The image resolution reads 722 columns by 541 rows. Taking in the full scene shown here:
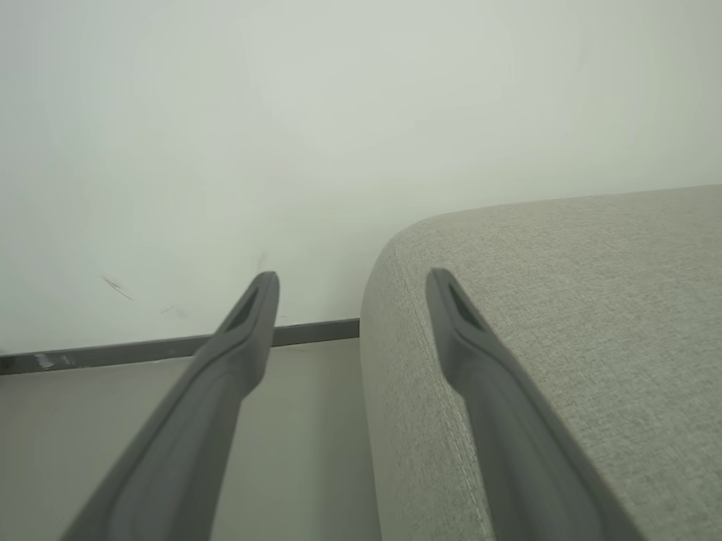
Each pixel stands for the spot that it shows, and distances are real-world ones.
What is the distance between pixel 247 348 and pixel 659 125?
2.483 ft

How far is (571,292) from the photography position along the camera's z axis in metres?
0.25

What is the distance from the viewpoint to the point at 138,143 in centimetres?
53.8

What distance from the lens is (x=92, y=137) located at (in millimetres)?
526

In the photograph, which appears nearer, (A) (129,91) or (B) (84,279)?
(A) (129,91)

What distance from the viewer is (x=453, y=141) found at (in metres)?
0.59

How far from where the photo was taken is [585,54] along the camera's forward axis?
544mm

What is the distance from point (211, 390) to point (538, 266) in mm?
265

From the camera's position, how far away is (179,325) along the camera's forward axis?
0.71m

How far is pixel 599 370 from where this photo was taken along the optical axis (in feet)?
0.64

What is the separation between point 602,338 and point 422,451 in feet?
0.40

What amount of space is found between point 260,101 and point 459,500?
0.54 m

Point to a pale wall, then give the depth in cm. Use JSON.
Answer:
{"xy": [227, 149], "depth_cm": 55.9}

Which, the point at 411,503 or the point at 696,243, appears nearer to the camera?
the point at 411,503

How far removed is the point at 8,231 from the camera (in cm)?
57.2

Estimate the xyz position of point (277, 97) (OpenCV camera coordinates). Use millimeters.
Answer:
(-118, -243, 532)

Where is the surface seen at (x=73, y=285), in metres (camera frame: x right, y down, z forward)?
(-0.527, 0.027, 0.636)

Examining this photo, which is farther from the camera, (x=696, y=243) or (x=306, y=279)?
(x=306, y=279)
